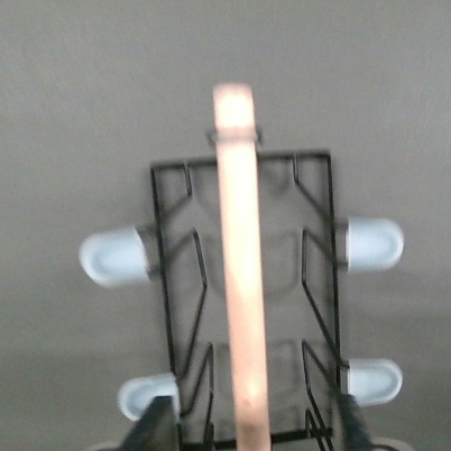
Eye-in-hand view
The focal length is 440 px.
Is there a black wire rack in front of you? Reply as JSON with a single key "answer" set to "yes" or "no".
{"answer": "yes"}
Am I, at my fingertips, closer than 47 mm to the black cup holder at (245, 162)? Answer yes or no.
No.
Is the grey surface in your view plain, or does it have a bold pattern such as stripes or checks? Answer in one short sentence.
The grey surface is plain, with no bold pattern.
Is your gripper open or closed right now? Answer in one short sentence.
My gripper is open.
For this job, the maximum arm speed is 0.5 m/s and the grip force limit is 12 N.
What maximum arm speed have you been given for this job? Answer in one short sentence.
The maximum arm speed is 0.5 m/s.
